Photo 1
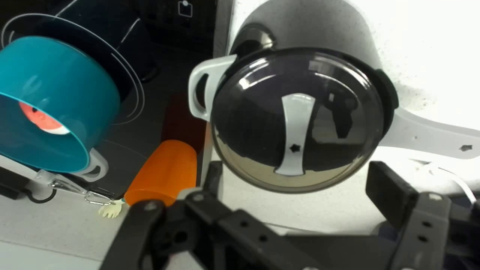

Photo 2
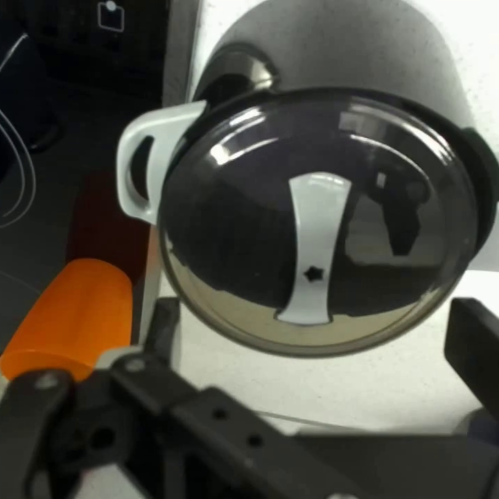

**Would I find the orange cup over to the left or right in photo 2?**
Left

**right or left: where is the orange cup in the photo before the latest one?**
Left

